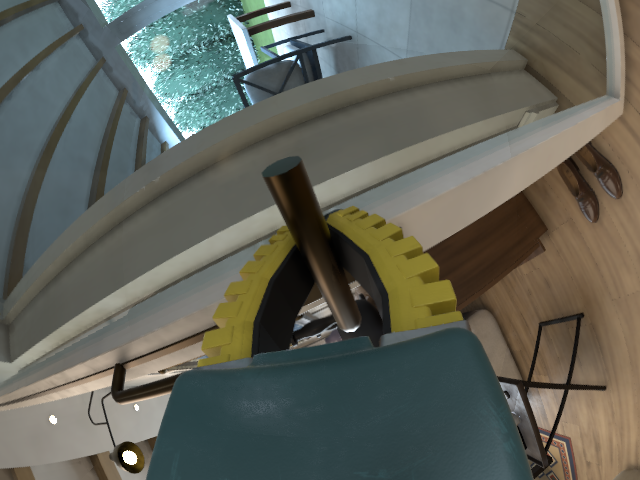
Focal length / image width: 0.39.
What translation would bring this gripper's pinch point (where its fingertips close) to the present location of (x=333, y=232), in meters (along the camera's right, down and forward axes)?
(0.004, -0.003, -0.021)

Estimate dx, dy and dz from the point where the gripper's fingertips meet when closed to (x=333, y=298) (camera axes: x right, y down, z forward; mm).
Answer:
(4, 30, -15)

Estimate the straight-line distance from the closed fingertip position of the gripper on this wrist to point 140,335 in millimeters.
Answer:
185

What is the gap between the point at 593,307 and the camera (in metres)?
0.636

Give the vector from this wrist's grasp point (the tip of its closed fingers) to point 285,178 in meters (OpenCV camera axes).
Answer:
(-0.014, -0.021, -0.057)

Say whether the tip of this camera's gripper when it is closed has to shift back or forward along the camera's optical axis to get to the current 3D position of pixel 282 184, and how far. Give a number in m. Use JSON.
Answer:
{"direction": "back", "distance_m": 0.056}

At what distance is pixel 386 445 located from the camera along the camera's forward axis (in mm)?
30

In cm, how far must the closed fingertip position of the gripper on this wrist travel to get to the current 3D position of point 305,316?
125.7

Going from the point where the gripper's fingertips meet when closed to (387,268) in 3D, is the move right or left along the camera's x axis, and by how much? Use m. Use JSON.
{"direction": "right", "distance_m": 0.020}

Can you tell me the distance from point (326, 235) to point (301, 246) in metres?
0.011

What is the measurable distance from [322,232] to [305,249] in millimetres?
10

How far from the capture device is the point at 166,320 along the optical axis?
0.177m

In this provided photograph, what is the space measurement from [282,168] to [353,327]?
10.4 centimetres

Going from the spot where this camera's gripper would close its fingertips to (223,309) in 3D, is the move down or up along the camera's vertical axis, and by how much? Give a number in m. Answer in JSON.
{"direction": "down", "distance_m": 0.027}

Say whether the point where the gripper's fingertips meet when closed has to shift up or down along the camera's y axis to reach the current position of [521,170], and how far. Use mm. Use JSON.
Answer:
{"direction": "up", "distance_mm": 78}

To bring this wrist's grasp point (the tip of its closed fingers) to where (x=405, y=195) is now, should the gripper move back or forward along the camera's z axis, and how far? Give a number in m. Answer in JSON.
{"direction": "forward", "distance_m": 0.061}

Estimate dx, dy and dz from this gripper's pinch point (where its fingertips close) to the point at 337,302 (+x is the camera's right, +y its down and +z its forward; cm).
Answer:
(0.6, 3.3, -1.2)

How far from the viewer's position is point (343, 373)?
0.044 metres

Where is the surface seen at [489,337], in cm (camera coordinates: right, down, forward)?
(125.9, 72.4, 147.5)

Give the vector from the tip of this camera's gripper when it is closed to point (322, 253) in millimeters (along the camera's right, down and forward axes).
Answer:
(-2, 6, -34)
